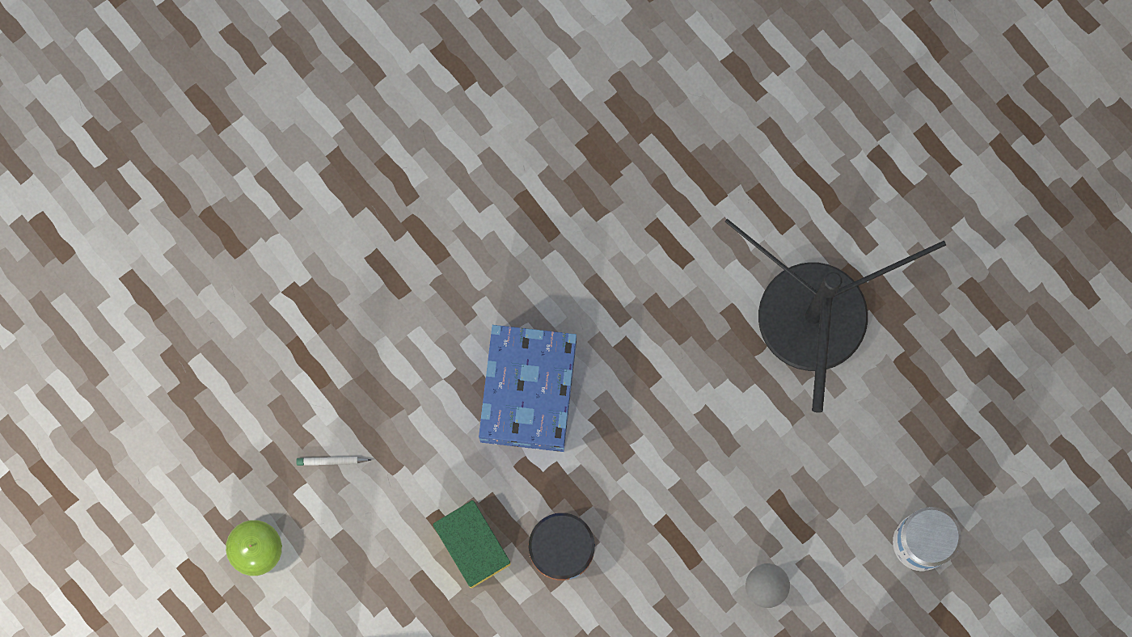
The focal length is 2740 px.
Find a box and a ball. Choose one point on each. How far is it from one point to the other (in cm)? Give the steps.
Box: pixel (527, 388), depth ≈ 349.4 cm
Ball: pixel (767, 585), depth ≈ 346.8 cm
Difference in the image plane ≈ 39.3 cm
Depth difference = 349.4 - 346.8 = 2.6 cm
Distance = √(difference in the image plane² + depth difference²) = √(39.3² + 2.6²) = 39.4 cm
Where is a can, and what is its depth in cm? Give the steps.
Pixel: (927, 538)
Opposite edges: (895, 554), (957, 523)
Size in the image = √((957 - 895)² + (554 - 523)²) = 69 px
Actual size ≈ 9.0 cm
Distance from the camera = focal length · actual size / size in the image = 2740 · 9.0 / 69 = 357.4 cm
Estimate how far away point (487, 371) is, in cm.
349.7
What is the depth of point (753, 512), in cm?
353.9
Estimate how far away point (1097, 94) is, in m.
3.623
